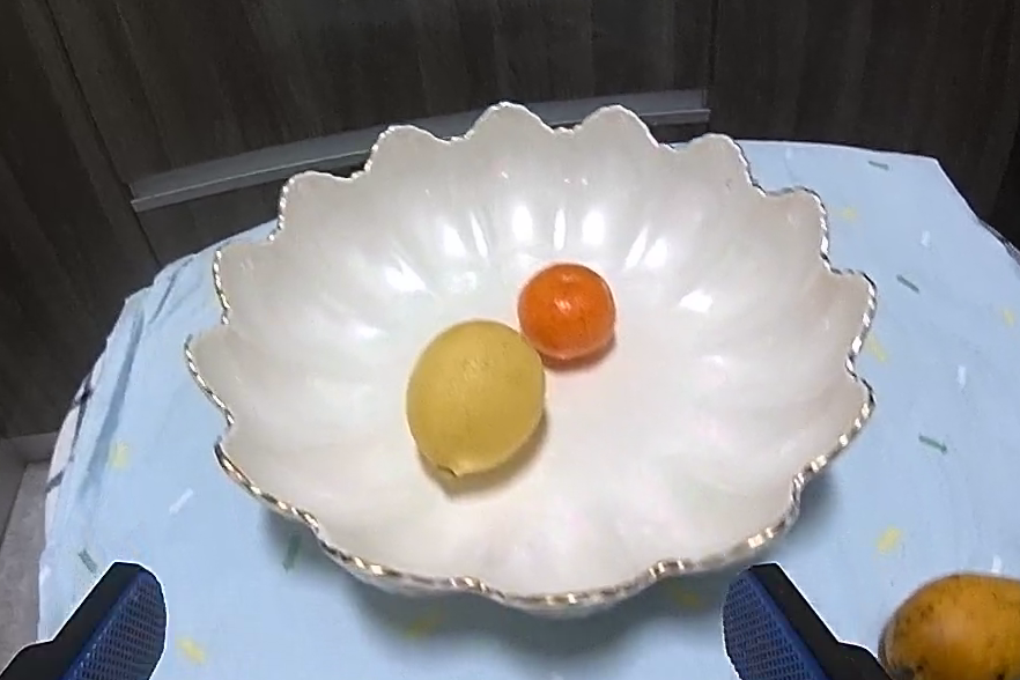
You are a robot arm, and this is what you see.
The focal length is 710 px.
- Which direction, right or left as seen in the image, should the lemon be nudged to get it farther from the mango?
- Left
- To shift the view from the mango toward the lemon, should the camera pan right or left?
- Left
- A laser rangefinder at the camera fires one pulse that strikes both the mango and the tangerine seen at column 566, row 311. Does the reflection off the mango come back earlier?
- Yes
